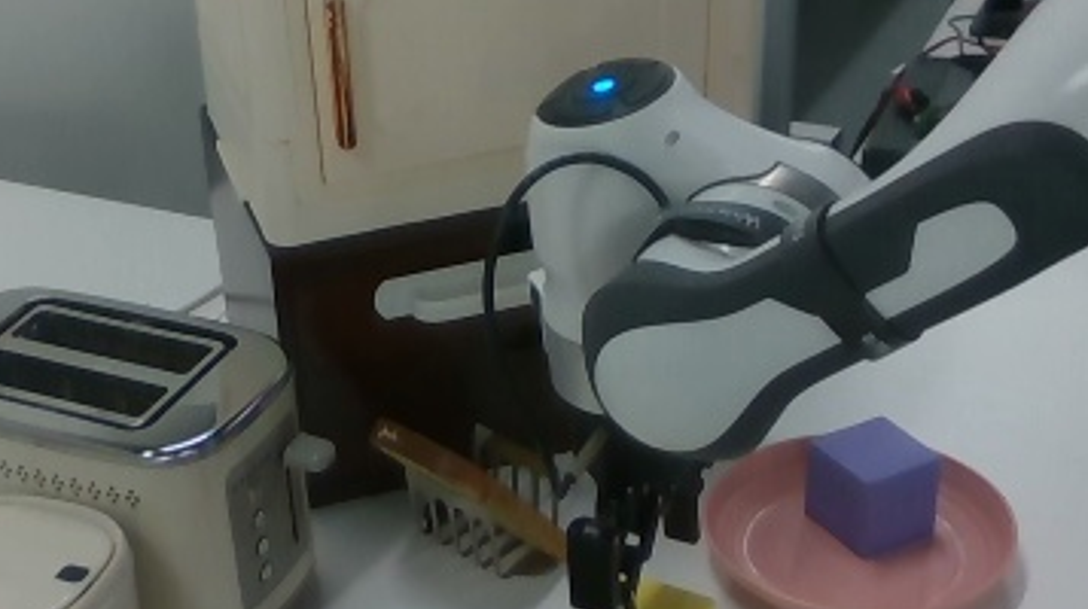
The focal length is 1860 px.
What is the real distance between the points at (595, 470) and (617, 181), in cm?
19.7
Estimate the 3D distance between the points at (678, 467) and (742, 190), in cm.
20.1
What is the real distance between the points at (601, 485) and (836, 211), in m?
0.304
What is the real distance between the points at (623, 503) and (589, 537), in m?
0.030
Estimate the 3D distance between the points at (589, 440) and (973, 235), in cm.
32.6
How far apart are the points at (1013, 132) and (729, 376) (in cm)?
16.2
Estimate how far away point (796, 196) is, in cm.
85.6
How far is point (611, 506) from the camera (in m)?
1.030
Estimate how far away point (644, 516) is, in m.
1.041
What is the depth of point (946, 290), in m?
0.733
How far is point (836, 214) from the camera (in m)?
0.752
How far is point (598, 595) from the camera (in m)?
1.041
